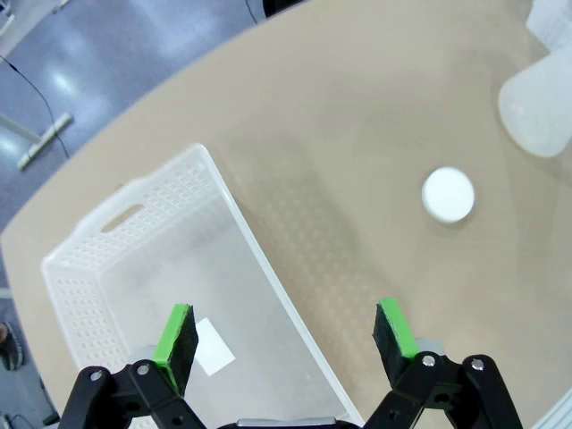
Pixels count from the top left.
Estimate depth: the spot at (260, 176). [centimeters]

32.4

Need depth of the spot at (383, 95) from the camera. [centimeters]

32.4

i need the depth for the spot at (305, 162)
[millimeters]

320

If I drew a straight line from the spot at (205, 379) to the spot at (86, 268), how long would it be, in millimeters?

175

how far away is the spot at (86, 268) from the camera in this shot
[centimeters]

30.7

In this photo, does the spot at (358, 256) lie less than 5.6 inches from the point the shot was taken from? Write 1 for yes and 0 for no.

0

